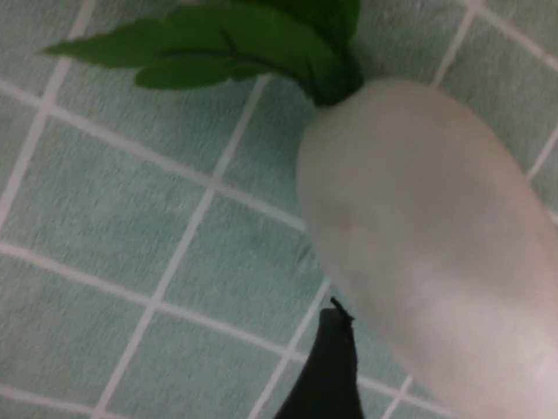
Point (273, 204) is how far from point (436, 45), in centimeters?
about 7.1 cm

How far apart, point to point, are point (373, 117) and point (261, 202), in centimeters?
about 4.8 cm

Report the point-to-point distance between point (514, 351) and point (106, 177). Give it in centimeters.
about 12.0 cm

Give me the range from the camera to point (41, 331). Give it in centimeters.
about 16.1 cm

